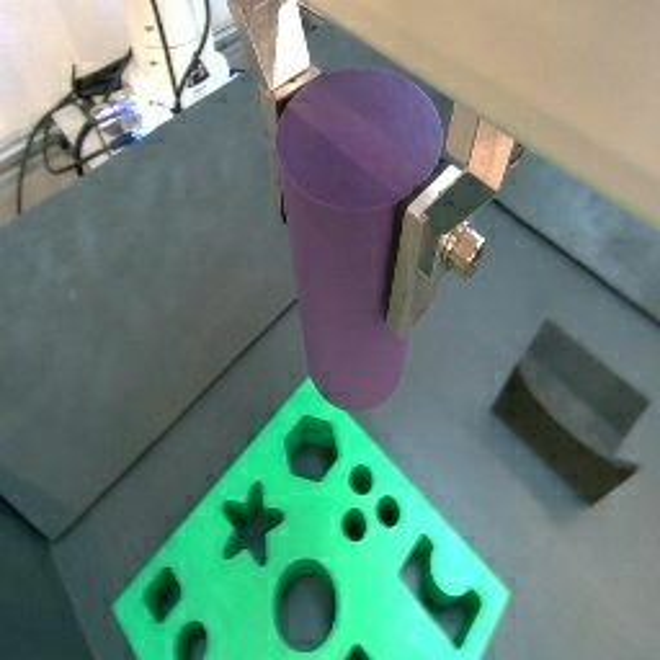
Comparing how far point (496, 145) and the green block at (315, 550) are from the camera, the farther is the green block at (315, 550).
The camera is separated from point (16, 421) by 367mm.
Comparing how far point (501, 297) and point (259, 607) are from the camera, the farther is point (501, 297).
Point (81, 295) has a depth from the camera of 388mm.
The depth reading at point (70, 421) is 391mm.
